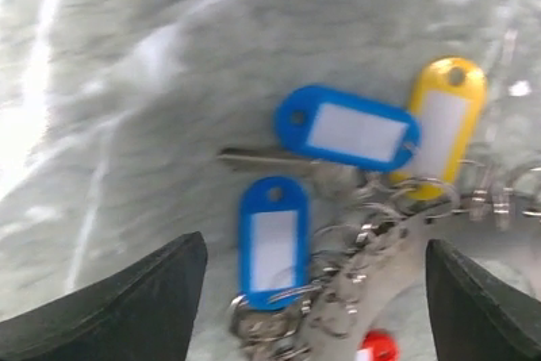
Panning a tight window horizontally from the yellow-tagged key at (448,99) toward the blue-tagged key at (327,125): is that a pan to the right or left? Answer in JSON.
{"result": "left"}

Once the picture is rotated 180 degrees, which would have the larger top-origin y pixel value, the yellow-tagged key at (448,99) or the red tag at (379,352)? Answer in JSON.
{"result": "the yellow-tagged key"}

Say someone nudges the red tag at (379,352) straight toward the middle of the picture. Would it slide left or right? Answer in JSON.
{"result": "left"}

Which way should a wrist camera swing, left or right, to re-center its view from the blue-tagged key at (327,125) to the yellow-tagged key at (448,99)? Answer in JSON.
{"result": "right"}

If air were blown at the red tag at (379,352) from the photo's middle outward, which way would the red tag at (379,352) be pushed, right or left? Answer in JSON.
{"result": "right"}

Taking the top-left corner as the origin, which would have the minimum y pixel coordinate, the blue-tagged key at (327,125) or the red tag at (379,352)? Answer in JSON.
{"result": "the blue-tagged key"}

